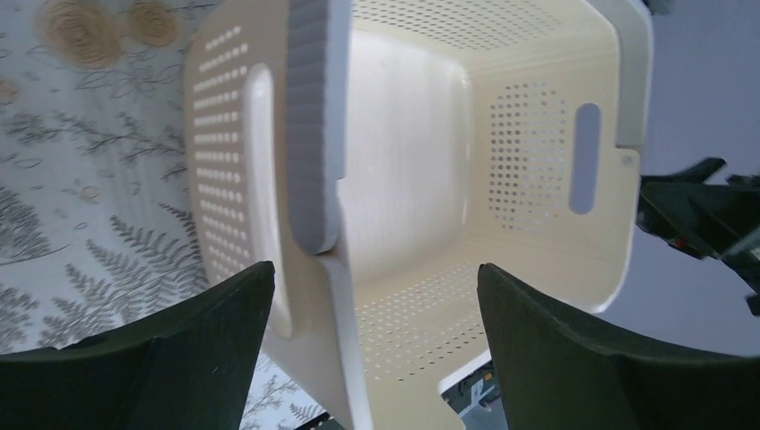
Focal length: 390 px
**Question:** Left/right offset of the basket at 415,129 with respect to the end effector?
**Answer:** 1.5 inches right

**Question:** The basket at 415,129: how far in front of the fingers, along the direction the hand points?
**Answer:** 10.8 inches

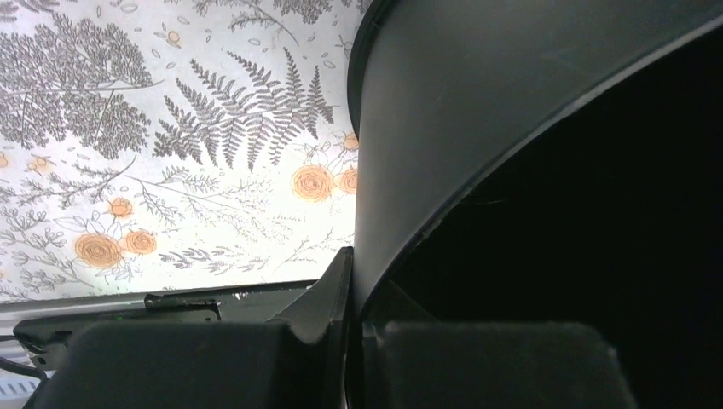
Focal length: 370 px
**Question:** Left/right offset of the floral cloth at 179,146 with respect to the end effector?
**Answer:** 6.1 inches left

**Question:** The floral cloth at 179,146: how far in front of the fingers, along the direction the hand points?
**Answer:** 6.3 inches

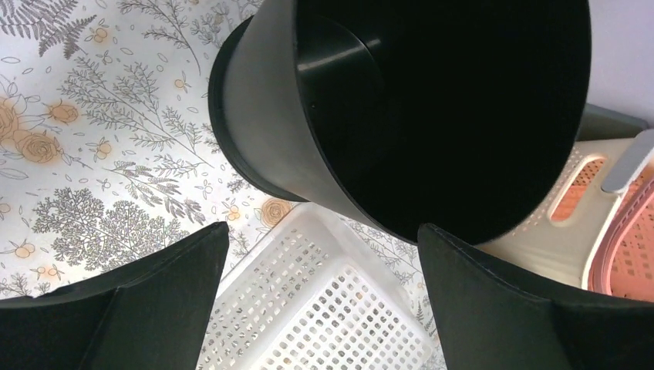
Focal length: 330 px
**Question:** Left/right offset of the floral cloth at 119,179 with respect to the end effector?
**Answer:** 8.3 inches left

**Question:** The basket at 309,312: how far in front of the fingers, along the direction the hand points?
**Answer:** 1.4 inches

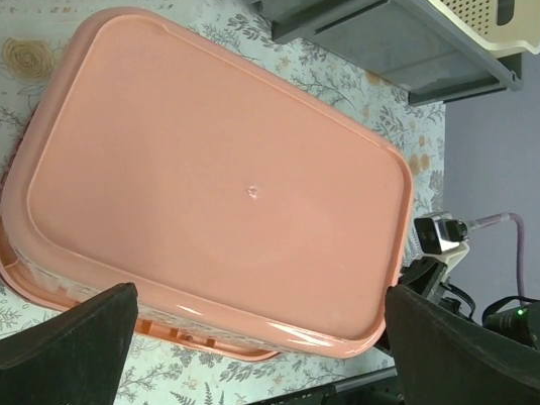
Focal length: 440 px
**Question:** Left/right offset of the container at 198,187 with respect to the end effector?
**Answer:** 1.4 inches left

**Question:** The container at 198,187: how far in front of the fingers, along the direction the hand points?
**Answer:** 3.5 inches

